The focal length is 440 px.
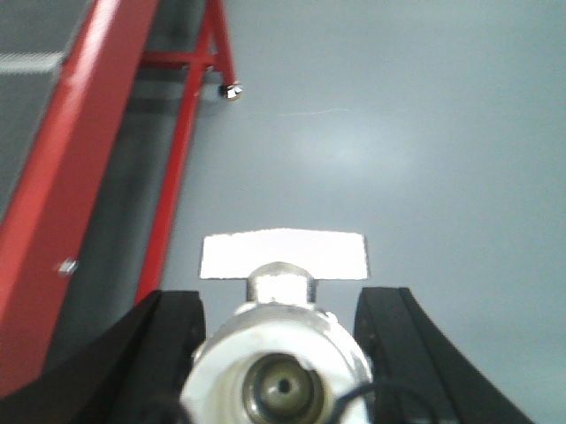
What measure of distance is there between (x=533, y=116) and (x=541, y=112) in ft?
0.107

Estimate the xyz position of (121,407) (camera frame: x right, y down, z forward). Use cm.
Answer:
(-3.1, 4.4, 9.0)

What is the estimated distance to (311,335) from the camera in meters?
0.102

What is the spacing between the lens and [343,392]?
99mm

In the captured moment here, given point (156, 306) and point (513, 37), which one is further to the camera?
point (513, 37)

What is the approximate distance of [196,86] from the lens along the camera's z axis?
145.6 cm

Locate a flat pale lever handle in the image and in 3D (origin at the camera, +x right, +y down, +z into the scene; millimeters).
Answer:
(283, 253), at (4, 21, 150)

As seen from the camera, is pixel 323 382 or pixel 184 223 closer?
pixel 323 382

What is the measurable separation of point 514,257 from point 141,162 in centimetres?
114.9

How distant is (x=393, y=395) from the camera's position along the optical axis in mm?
88

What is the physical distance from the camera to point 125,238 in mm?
1288

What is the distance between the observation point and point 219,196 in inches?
52.93

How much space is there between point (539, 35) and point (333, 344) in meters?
1.912

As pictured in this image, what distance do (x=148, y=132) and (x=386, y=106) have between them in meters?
0.803

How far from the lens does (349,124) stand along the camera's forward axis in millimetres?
1443

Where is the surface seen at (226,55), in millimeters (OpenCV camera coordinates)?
(-149, -446, 1420)

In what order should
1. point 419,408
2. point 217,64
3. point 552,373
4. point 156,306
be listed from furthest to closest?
1. point 217,64
2. point 552,373
3. point 156,306
4. point 419,408

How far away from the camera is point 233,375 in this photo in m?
0.109
